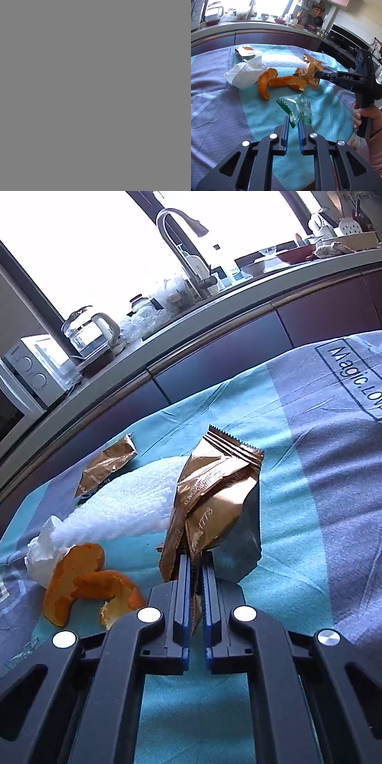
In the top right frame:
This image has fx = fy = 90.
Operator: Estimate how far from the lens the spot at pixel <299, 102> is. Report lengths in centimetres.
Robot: 13.3 centimetres
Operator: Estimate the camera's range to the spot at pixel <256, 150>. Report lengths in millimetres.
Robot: 64 millimetres
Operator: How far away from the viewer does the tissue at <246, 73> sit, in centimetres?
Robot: 15.3 centimetres
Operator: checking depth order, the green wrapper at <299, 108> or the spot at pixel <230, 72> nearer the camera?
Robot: the green wrapper at <299, 108>
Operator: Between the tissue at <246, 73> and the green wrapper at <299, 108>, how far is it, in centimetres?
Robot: 11.3 centimetres
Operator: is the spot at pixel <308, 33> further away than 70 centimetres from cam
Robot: yes
